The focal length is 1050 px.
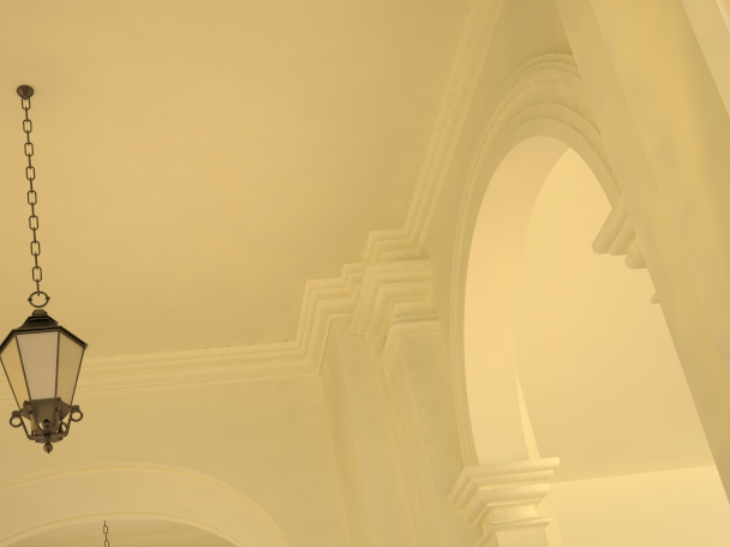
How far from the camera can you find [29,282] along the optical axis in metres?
8.47

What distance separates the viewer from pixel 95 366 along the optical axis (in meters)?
9.58

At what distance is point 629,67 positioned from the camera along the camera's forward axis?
150 inches

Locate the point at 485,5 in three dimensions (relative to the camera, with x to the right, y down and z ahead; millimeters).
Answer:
(732, -1616, 6917)

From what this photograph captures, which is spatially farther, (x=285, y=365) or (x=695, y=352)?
(x=285, y=365)

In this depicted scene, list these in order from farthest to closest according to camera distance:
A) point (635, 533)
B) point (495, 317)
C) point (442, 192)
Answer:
1. point (635, 533)
2. point (442, 192)
3. point (495, 317)

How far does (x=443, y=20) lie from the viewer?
7.09 m

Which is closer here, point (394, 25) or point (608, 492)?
point (394, 25)

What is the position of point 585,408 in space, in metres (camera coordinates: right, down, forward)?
(2.67, 1.64, 12.81)

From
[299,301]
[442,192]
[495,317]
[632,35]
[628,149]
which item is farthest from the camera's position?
[299,301]

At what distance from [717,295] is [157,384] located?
7.12 metres

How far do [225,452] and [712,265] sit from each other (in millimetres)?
6763

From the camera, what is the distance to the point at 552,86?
233 inches

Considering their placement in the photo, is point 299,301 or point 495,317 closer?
point 495,317

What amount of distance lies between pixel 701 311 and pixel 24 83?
4568mm

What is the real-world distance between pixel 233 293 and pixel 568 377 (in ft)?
15.0

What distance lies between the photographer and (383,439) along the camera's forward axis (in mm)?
8649

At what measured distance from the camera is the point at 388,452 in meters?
8.58

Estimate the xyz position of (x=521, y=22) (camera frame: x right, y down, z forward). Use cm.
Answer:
(90, -142, 649)

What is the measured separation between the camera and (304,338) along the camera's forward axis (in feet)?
32.2

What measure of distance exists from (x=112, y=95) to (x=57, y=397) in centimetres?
233

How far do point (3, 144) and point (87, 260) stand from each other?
1438 millimetres

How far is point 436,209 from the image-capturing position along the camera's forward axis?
8305mm
